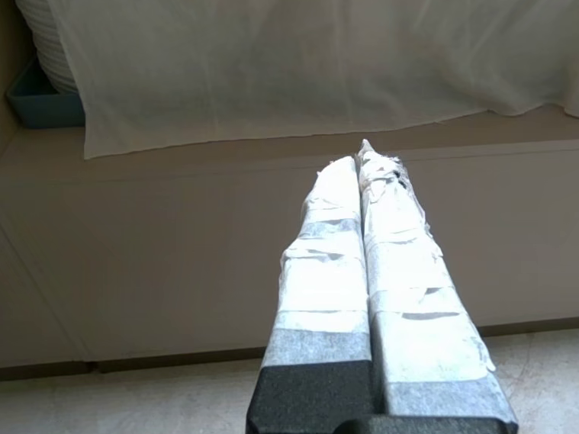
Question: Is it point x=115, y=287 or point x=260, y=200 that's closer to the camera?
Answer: Point x=260, y=200 is the nearer one.

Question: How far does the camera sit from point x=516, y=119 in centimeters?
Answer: Close to 53.5 centimetres.

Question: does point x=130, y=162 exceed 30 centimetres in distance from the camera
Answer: Yes.

